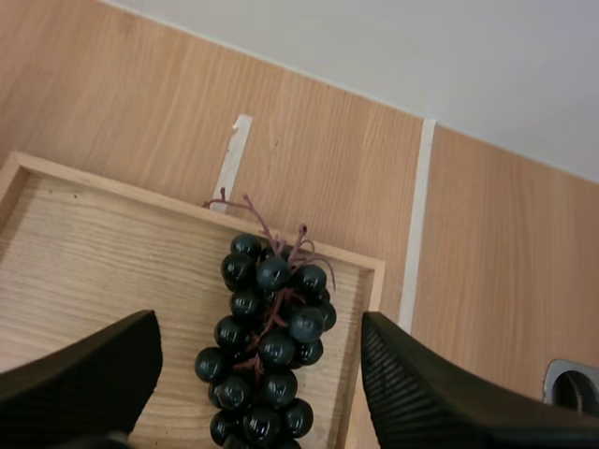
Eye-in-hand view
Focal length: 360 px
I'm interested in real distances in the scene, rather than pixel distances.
As the crow flies, the point at (10, 191) to the point at (413, 145) is 30.8cm.
The point at (216, 188) has a depth from the camera of 27.7cm.
Relative to the camera, the point at (122, 177) sits at a depth of 26.2cm.
The direct distance between the point at (122, 177) and the point at (447, 118) works out to 28.4cm.
Measured from the camera, the point at (262, 338) is 20.9cm away.
The real-world distance between the point at (23, 374) and the point at (216, 188) is approximately 21.6cm.
Measured from the camera, the point at (23, 374) is 7.0cm away.
As far as I can tell, the point at (10, 191) is 22.4cm from the camera.
